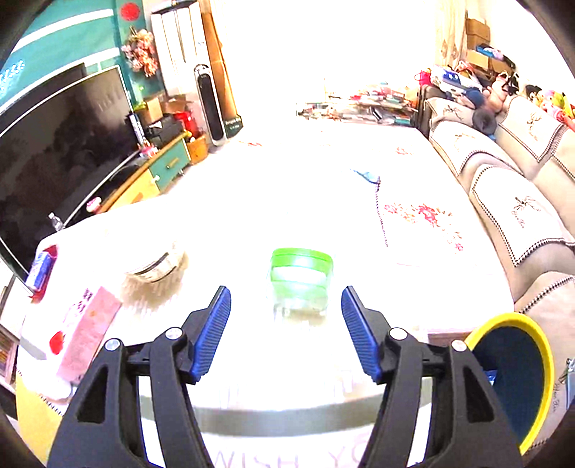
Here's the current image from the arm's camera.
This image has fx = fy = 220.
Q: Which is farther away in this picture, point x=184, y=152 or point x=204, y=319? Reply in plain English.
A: Point x=184, y=152 is farther.
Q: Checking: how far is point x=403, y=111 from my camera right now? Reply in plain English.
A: Its depth is about 177 cm.
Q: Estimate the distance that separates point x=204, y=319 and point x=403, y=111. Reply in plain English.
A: Best guess: 248 cm.
